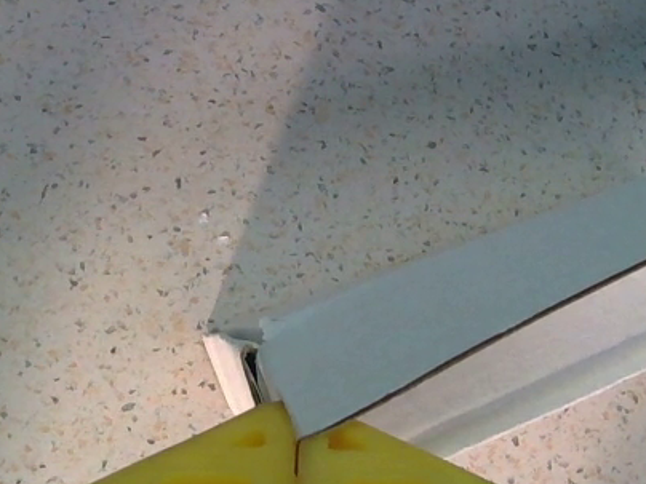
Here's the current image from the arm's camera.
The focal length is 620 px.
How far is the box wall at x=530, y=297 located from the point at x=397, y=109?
Around 16.6 centimetres.

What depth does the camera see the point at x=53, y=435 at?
Depth: 20.6 centimetres.

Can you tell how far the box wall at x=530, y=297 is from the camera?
10.5 centimetres.

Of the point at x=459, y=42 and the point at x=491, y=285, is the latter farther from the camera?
No

